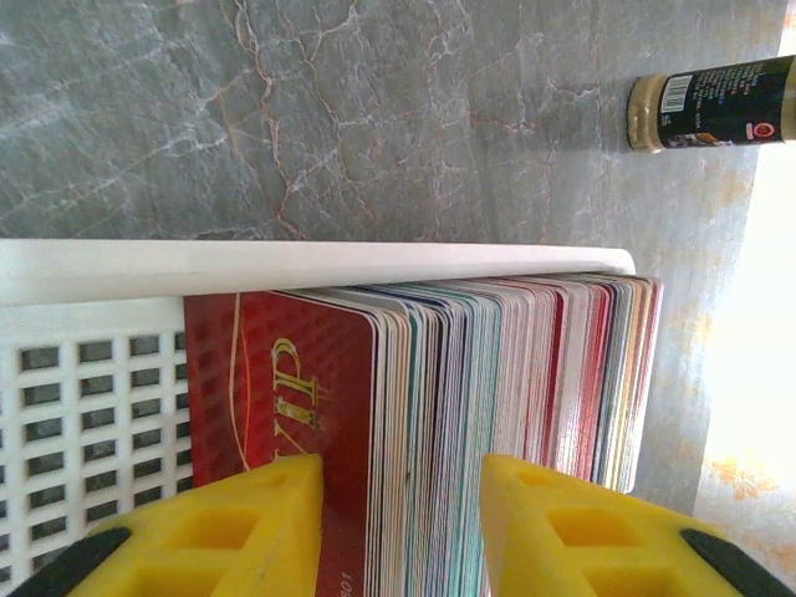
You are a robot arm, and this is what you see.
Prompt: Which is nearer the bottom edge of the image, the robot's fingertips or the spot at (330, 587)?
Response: the spot at (330, 587)

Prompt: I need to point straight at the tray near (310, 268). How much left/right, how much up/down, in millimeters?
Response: left: 17, up: 38

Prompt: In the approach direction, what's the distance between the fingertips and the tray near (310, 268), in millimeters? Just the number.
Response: 12

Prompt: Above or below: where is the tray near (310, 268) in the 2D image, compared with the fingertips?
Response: above

